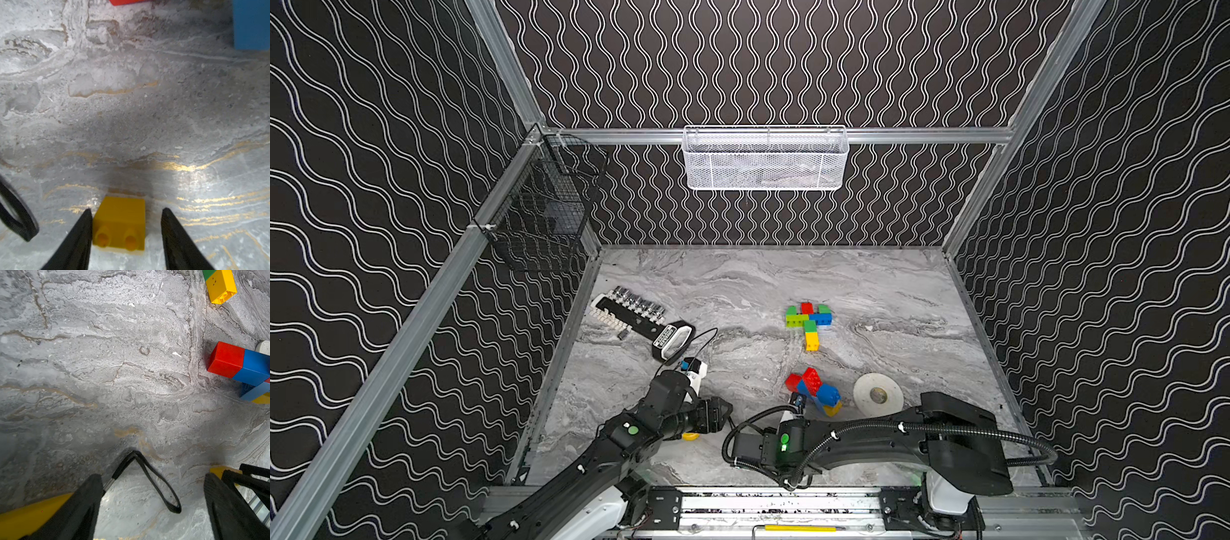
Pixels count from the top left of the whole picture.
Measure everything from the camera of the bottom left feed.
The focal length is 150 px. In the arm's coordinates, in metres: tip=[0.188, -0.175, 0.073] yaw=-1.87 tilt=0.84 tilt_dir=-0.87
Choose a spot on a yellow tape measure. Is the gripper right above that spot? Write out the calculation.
Yellow tape measure: pixel (16, 518)
Where the gripper would land: (122, 465)
Error right in the image ≈ -0.072 m
Error up in the image ≈ -0.019 m
Image right, in the arm's axes = (cos(yaw), sin(yaw)) = (cos(-1.87), sin(-1.87)) = (-0.295, -0.956)
Image up, in the arm's axes = (-sin(yaw), cos(yaw)) = (0.956, -0.295)
Move = error right * image right + error up * image up = -0.072 * (-0.295, -0.956) + (-0.019) * (0.956, -0.295) = (0.003, 0.074) m
Target = tip + move = (0.188, -0.175) + (0.003, 0.074) = (0.191, -0.101) m
Length of the move = sqrt(0.003^2 + 0.074^2) = 0.074 m
Lined up (within 0.02 m)? 0.074 >= 0.02, so no
